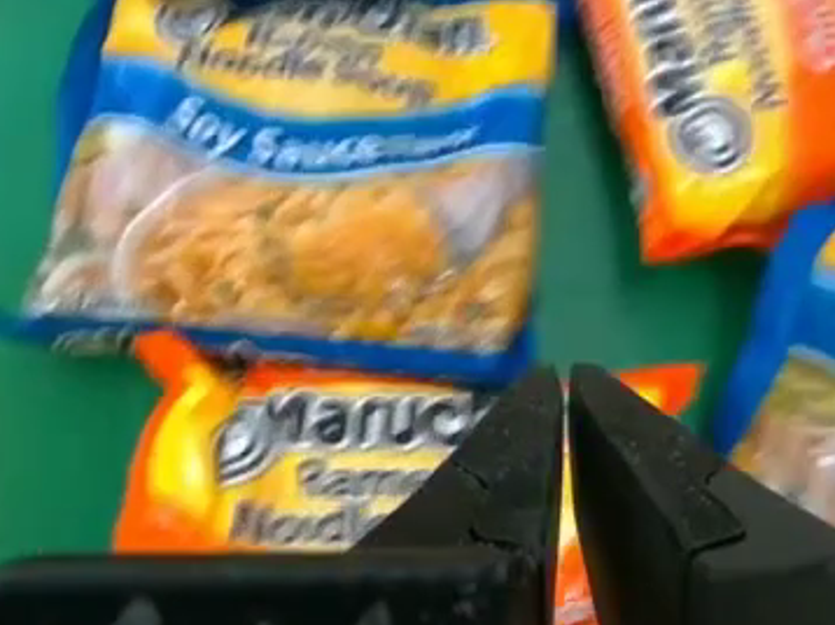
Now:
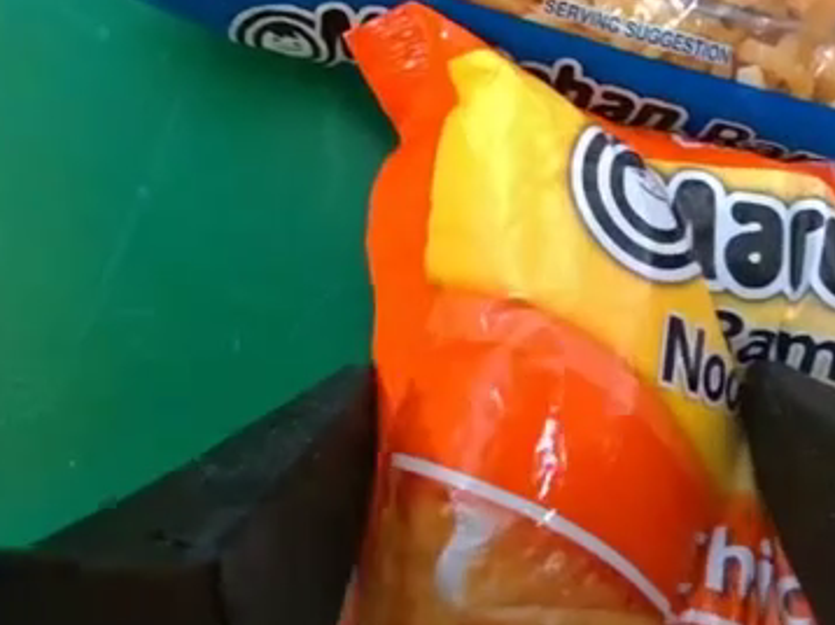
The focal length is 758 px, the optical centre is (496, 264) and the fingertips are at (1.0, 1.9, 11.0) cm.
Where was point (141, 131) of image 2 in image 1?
[21, 403]
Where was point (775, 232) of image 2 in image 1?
[347, 414]
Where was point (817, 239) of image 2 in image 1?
[378, 413]
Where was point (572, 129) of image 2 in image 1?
[221, 407]
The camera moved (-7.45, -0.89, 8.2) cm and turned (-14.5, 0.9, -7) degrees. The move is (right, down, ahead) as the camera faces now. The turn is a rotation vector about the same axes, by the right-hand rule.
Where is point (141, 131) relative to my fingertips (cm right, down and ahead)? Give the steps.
Match in image 1: (21, 403)
Lens distortion: small
Corrected for the turn = (21, 403) rotated by (14.5, -0.9, 7) degrees = (5, 151)
Parallax in x = 5 - 141 = -136 px
Pixels from centre = 5 - 496 = -491 px
Depth = (focal length * move right - pixels from centre * move ahead) / parallax = (758 * (-7.45) - (-491) * 8.2) / (-136) = (-5647.1 - (-4026.2)) / (-136) = -1620.9 / (-136) = 11.9 cm
Right of the camera = (x - centre x) * depth / focal length = (141 - 496) * 11.9 / 758 = -5.6 cm
Down from the camera = (y - centre y) * depth / focal length = (131 - 264) * 11.9 / 758 = -2.1 cm
Offset = (right, down, depth) - fingertips = (-5.6, -2.1, 11.9) - (1.0, 1.9, 11.0) = (-6.6, -4.0, 0.9) cm
Between the fingers? no
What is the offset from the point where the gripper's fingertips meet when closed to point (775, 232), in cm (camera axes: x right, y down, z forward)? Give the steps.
Match in image 1: (347, 414)
Lens distortion: small
Corrected for the turn = (347, 414) rotated by (14.5, -0.9, 7) degrees = (331, 201)
Parallax in x = 331 - 775 = -444 px
Pixels from centre = 331 - 496 = -165 px
Depth = (focal length * move right - pixels from centre * move ahead) / parallax = (758 * (-7.45) - (-165) * 8.2) / (-444) = (-5647.1 - (-1353)) / (-444) = -4294.1 / (-444) = 9.7 cm
Right of the camera = (x - centre x) * depth / focal length = (775 - 496) * 9.7 / 758 = 3.6 cm
Down from the camera = (y - centre y) * depth / focal length = (232 - 264) * 9.7 / 758 = -0.4 cm
Offset = (right, down, depth) - fingertips = (3.6, -0.4, 9.7) - (1.0, 1.9, 11.0) = (2.6, -2.3, -1.3) cm
Between the fingers? no
